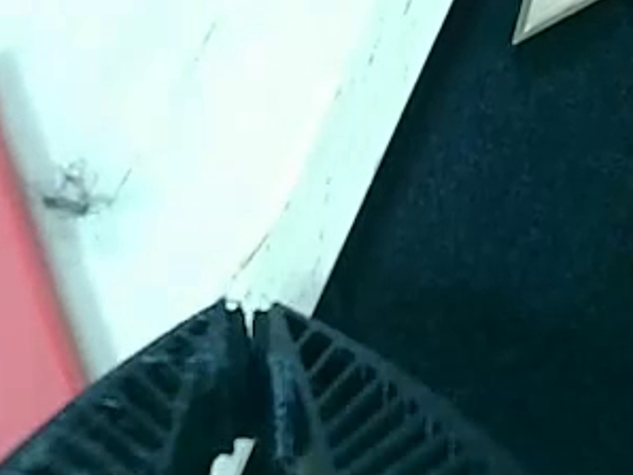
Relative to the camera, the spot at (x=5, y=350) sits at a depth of 0.15 m.
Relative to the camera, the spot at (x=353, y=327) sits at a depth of 0.15 m.
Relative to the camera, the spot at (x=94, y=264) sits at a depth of 0.15 m.
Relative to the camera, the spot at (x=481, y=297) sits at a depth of 0.15 m.
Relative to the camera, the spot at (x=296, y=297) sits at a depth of 0.15 m.
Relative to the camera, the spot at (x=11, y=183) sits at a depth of 0.15 m.
